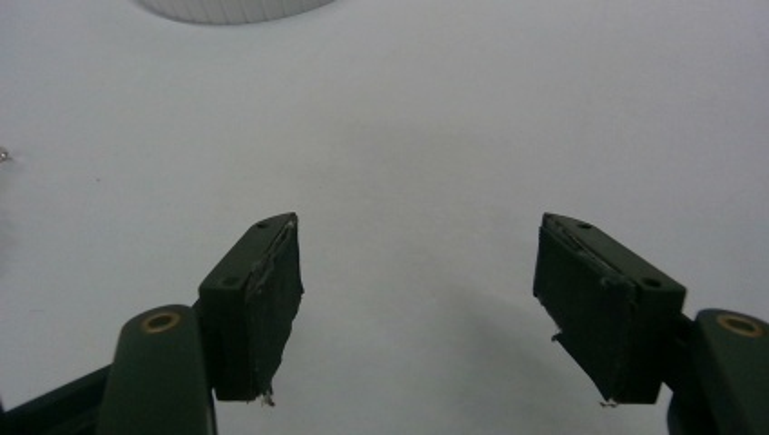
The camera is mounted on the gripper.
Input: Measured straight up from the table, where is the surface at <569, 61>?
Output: It's 0 mm up.
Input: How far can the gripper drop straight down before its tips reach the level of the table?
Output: The tips are 28 mm up.
